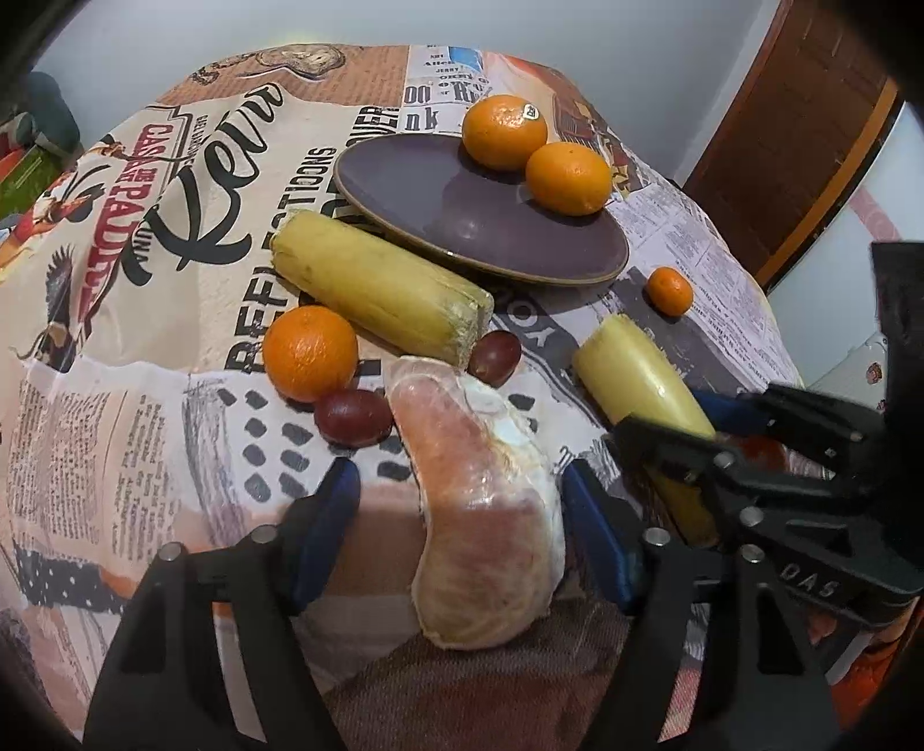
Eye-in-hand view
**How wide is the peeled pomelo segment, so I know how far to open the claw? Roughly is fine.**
about 0.04 meters

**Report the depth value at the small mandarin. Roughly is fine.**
about 0.20 meters

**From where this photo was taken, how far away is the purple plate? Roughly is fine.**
about 0.20 meters

